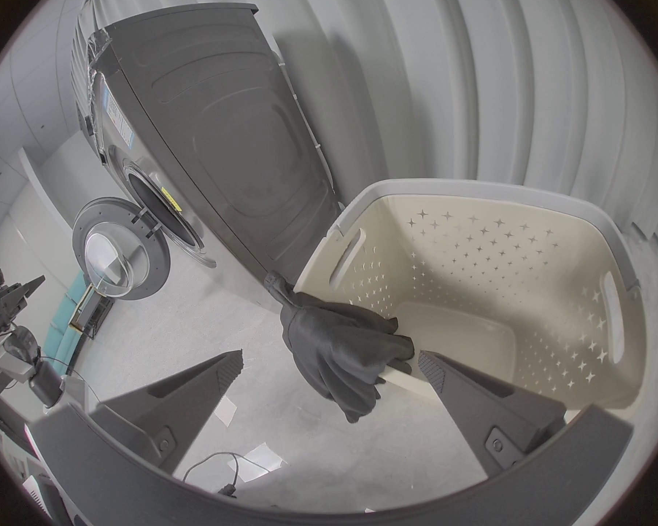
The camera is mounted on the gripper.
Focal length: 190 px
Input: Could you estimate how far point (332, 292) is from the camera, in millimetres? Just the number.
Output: 268
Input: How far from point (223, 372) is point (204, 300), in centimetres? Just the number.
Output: 101.0
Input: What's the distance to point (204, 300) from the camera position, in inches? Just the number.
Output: 34.6
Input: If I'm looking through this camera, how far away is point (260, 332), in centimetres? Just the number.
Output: 63.2
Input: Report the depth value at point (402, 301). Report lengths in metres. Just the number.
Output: 0.508
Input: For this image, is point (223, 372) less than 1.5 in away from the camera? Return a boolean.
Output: false
